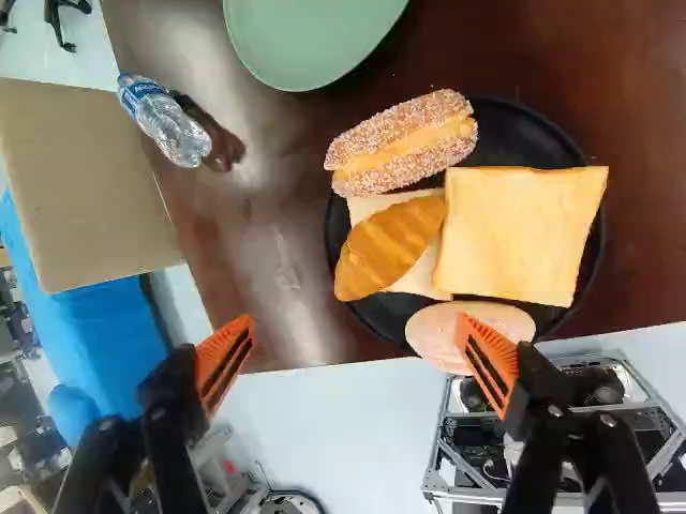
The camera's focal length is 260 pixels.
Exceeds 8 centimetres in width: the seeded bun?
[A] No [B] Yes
[A]
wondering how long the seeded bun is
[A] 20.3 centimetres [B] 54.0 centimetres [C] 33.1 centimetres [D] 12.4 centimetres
[D]
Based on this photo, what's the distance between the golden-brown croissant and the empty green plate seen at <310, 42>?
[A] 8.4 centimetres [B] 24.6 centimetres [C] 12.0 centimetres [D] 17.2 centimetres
[B]
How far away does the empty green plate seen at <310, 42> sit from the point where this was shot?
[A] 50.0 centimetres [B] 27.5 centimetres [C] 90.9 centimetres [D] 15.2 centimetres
[B]
